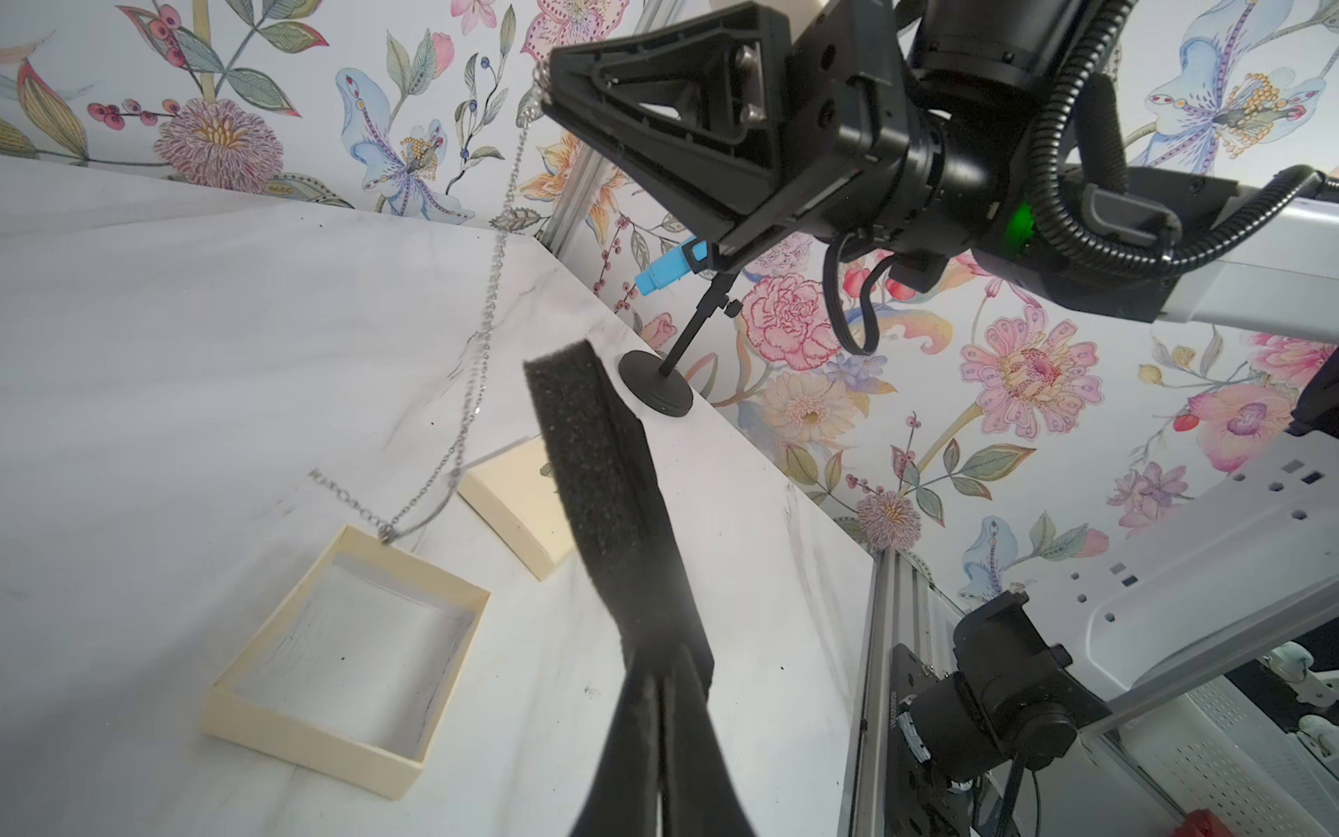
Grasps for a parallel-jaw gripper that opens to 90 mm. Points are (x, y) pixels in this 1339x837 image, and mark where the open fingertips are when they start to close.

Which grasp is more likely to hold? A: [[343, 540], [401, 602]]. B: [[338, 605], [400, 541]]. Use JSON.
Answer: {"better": "B", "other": "finger_hits_object"}

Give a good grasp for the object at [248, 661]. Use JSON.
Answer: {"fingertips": [[251, 610], [308, 634]]}

